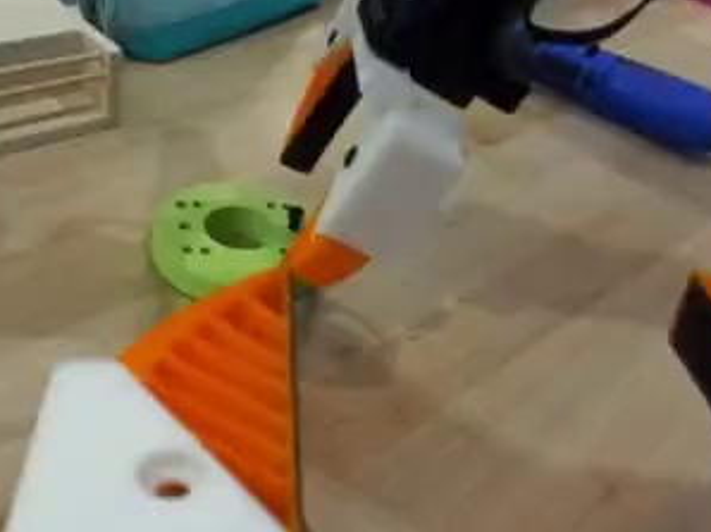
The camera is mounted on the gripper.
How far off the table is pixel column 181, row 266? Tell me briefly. It's 1.8 centimetres up.
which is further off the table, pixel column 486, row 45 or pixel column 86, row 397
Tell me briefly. It's pixel column 86, row 397.
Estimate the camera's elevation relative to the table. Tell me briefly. It's 28.3 centimetres up.
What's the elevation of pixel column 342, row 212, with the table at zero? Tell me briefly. Its height is 8.0 centimetres.
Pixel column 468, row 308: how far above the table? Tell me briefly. Its height is 0.0 centimetres.
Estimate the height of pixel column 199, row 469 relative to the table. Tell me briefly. Its height is 18.5 centimetres.
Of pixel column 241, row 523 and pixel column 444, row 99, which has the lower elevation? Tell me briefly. Pixel column 444, row 99 is lower.
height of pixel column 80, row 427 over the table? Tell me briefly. Its height is 18.1 centimetres.
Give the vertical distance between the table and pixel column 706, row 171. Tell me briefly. Its height is 0.0 centimetres.
